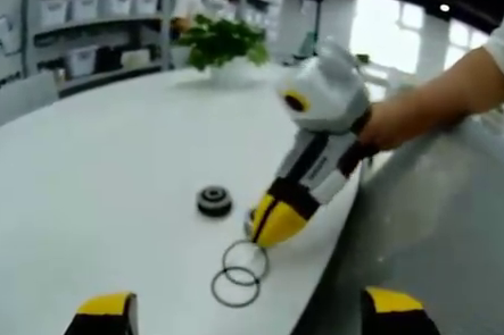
The metal wheel at (213, 201) has a width of 40 millimetres.
In the comparison between the potted plant at (222, 40) and the metal wheel at (213, 201), the closer to the camera is the metal wheel.
